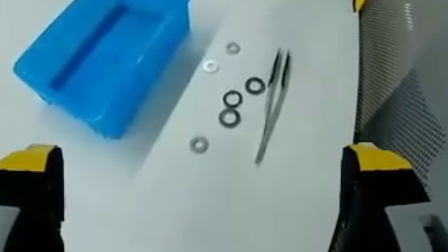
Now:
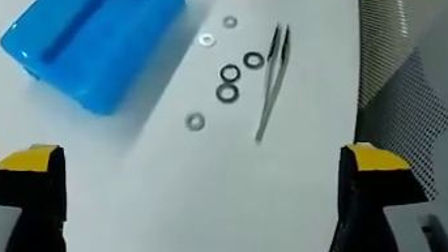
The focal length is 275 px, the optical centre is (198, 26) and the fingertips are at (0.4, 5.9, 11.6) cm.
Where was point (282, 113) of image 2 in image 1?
[282, 135]
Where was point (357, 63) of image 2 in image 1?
[356, 82]
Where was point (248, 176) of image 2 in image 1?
[249, 195]
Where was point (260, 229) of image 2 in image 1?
[259, 241]
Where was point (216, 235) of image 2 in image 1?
[217, 247]
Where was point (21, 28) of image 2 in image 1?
[33, 54]
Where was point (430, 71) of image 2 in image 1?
[427, 89]
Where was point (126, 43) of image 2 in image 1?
[134, 70]
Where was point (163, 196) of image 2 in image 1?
[169, 212]
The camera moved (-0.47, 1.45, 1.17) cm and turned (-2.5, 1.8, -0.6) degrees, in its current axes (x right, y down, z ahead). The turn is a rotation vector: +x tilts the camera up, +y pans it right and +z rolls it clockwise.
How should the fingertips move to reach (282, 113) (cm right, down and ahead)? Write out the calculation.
In image 1: (282, 135)
Lens distortion: too large to triangulate
Depth by eye ≈ 20.8 cm
Right of the camera ≈ 6.8 cm
Down from the camera ≈ 7.1 cm
Offset = (right, down, depth) - fingertips = (6.8, 7.1, 20.8) - (0.4, 5.9, 11.6) = (6.4, 1.2, 9.2) cm
Between the fingers? no
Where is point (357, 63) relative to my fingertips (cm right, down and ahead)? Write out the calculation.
In image 1: (356, 82)
Lens distortion: too large to triangulate
Depth by eye ≈ 23.4 cm
Right of the camera ≈ 15.5 cm
Down from the camera ≈ 3.6 cm
Offset = (right, down, depth) - fingertips = (15.5, 3.6, 23.4) - (0.4, 5.9, 11.6) = (15.1, -2.3, 11.8) cm
Between the fingers? no
